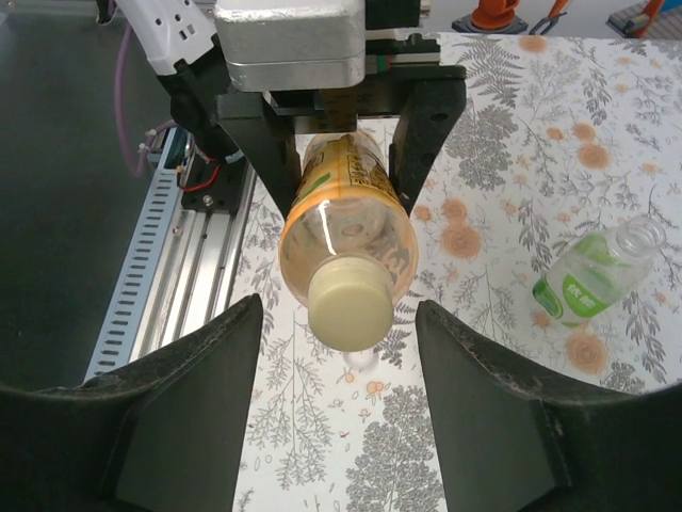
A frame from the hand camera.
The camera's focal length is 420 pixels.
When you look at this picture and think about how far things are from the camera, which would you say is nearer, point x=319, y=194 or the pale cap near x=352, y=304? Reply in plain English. the pale cap near x=352, y=304
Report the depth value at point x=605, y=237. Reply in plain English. 332 millimeters or so.
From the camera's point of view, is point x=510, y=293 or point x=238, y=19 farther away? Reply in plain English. Point x=510, y=293 is the more distant one.
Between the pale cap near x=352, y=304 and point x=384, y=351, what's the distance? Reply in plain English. Somewhere around 310 millimeters.
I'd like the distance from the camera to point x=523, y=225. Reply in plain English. The camera is 495 millimeters from point x=523, y=225.
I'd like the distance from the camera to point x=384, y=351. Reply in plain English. Estimated at 434 millimeters.
